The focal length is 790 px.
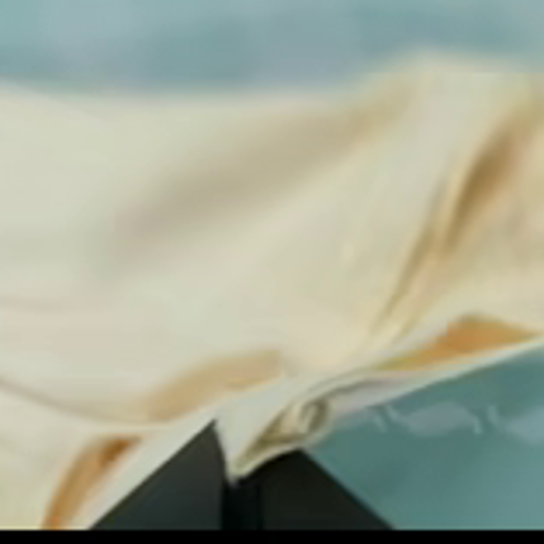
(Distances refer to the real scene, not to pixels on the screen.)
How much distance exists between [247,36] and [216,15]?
0.013 m

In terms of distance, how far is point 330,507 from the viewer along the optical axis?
0.139m

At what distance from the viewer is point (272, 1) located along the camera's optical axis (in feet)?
0.817

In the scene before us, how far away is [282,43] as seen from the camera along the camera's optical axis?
25.1 centimetres

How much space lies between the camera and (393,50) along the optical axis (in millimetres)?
236

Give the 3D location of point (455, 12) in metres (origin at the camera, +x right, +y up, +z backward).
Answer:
(0.051, 0.072, -0.226)

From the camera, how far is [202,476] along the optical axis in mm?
153

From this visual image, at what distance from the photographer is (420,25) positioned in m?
0.231

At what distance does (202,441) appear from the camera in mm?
173

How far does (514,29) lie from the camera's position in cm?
22.1

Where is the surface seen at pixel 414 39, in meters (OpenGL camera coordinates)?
(0.041, 0.067, -0.233)

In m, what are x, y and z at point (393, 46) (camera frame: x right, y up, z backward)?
(0.035, 0.066, -0.236)

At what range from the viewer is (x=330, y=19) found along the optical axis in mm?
242
